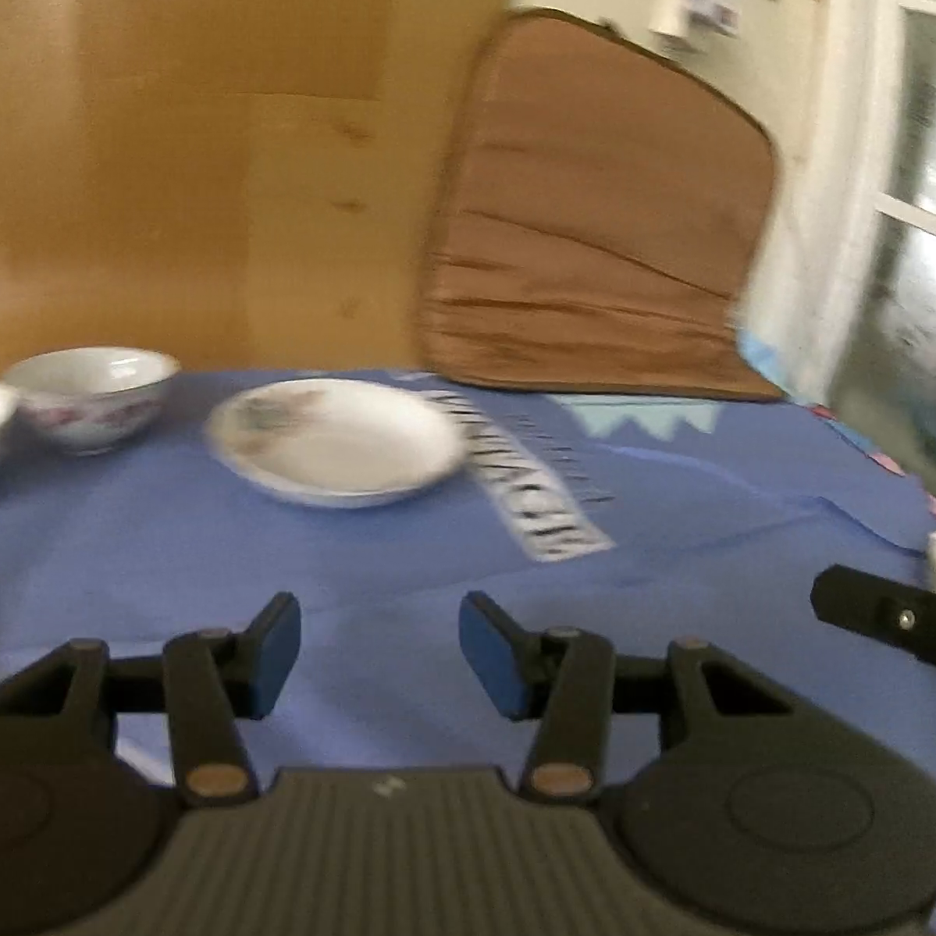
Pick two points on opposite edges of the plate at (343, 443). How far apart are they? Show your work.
True size ≈ 11.7 cm
Opposite edges: (208, 442), (466, 442)
Size in the image = 466 - 208 = 258 px
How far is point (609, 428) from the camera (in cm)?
35.1
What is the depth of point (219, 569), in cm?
20.9
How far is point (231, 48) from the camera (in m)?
0.304
